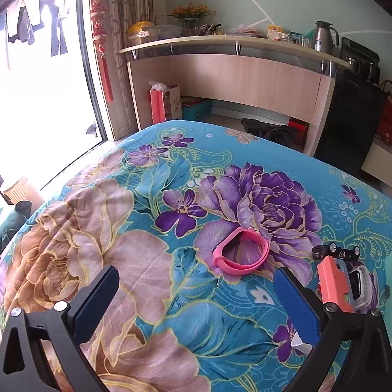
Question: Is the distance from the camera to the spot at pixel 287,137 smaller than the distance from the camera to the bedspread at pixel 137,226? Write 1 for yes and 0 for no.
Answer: 0

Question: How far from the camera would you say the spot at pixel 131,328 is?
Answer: Roughly 5.4 inches from the viewpoint.

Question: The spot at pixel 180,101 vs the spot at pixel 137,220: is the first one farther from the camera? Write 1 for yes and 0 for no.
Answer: 1

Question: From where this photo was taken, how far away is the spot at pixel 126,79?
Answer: It's roughly 43.5 inches from the lens.

